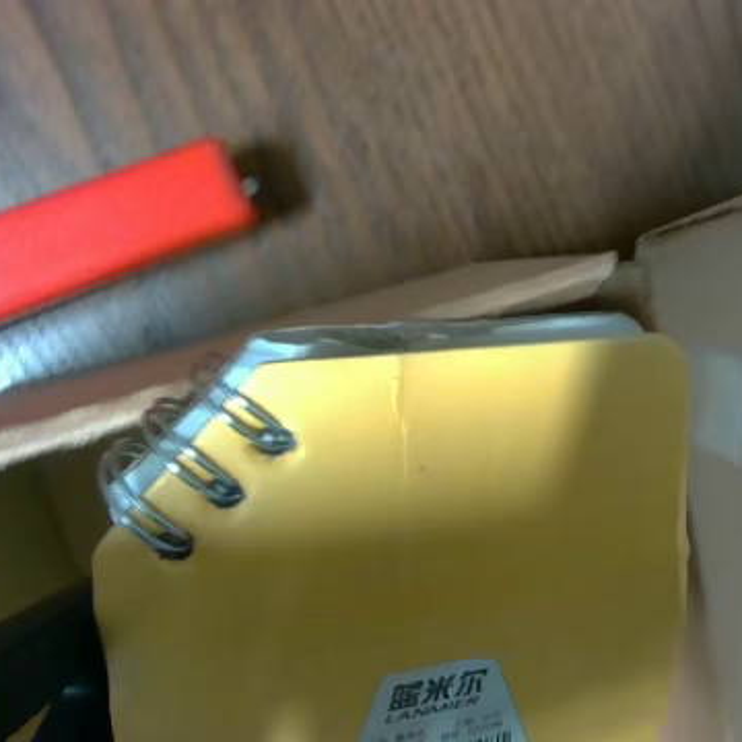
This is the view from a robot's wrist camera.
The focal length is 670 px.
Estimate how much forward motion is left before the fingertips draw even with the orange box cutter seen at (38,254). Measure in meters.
0.066
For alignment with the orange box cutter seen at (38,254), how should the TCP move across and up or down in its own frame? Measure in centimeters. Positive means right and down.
(-9.1, -3.4)
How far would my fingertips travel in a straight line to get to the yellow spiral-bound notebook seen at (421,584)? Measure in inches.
0.7
